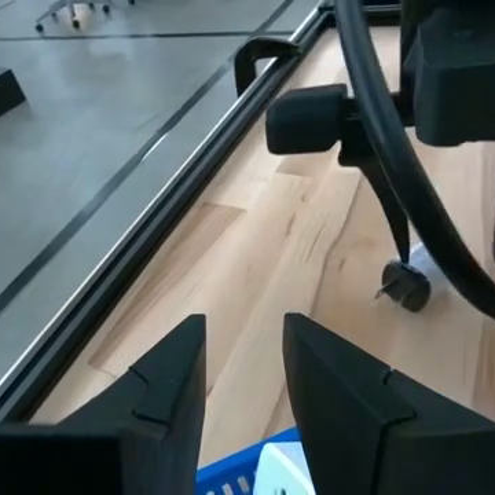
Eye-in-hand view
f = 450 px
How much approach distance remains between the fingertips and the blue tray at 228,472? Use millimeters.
In the gripper's forward direction, the gap from the tips to the blue tray at 228,472 measures 34 mm.
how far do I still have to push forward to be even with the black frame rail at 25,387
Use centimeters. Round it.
In the gripper's forward direction, the gap from the tips to the black frame rail at 25,387 measures 12 cm.
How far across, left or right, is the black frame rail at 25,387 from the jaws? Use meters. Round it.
The arm's lateral step to align the jaws with the black frame rail at 25,387 is 0.12 m left.
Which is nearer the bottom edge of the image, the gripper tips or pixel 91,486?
Pixel 91,486 is closer to the bottom edge than the gripper tips.
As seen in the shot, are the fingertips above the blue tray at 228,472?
Yes.
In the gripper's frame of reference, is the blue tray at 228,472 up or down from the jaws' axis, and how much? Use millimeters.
The TCP, moving up or down in the gripper's own frame to center on the blue tray at 228,472, needs to go 82 mm down.
